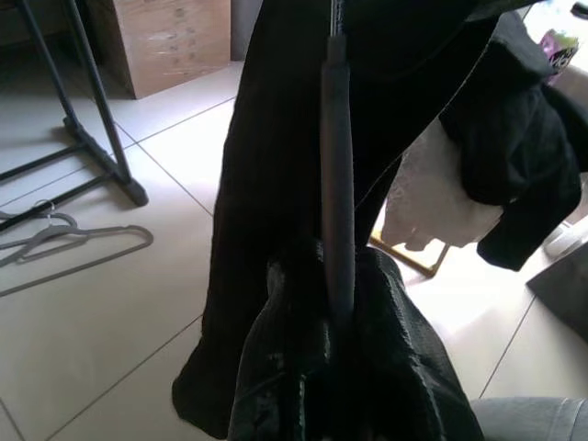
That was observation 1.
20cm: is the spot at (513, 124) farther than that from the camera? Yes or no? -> Yes
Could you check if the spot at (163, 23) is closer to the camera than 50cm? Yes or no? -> No
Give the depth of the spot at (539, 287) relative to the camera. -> 104.4cm
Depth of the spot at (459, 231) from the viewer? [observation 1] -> 55.8cm
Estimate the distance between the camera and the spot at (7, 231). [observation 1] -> 87.3cm
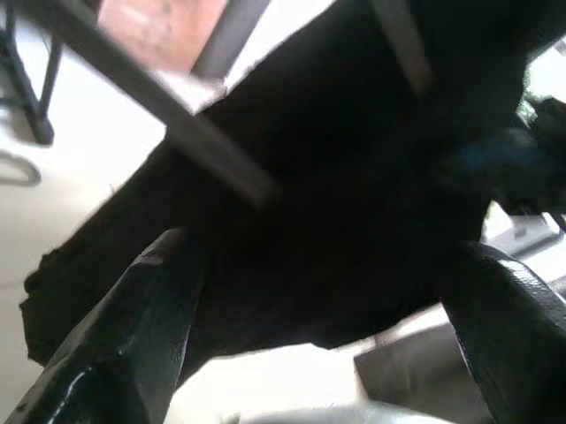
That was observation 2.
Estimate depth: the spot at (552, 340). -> 6.0cm
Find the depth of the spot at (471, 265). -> 8.5cm
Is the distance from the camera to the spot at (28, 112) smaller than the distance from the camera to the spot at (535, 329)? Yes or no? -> No
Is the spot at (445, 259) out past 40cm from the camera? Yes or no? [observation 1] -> Yes
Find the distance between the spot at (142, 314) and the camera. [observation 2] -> 6.2cm
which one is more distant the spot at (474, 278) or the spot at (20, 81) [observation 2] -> The spot at (20, 81)
